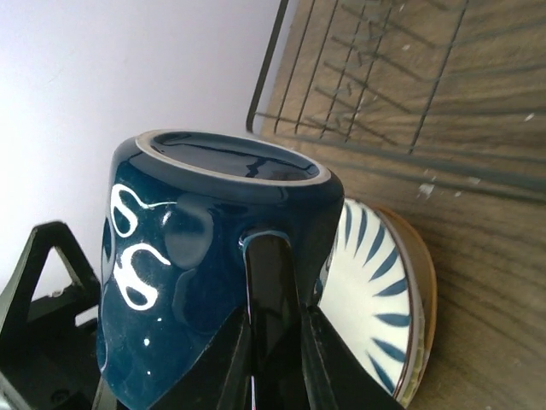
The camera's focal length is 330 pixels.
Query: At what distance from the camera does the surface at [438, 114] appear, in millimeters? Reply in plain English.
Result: The range from the camera to the surface at [438, 114] is 297 mm.
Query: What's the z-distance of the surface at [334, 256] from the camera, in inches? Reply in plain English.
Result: The surface at [334, 256] appears at a camera distance of 12.8 in.
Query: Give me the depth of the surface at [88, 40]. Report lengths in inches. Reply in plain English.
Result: Looking through the camera, the surface at [88, 40] is about 25.5 in away.
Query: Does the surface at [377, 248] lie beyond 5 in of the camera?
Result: yes
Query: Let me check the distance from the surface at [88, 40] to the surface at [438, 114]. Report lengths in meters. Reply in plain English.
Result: Going straight from the surface at [88, 40] to the surface at [438, 114] covers 0.664 m.
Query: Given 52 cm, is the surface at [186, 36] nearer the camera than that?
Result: no
